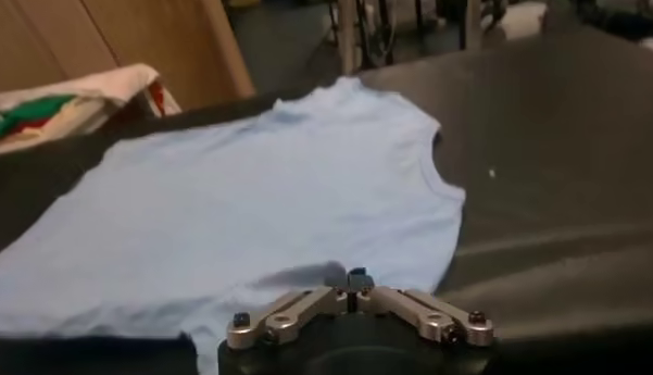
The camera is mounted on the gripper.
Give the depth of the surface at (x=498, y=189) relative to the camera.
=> 36.3 centimeters
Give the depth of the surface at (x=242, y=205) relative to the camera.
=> 43.4 centimeters
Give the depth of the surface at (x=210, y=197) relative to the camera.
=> 46.5 centimeters
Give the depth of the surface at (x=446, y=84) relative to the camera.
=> 58.5 centimeters
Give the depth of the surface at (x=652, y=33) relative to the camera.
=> 165.1 centimeters
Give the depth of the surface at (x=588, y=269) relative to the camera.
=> 27.0 centimeters
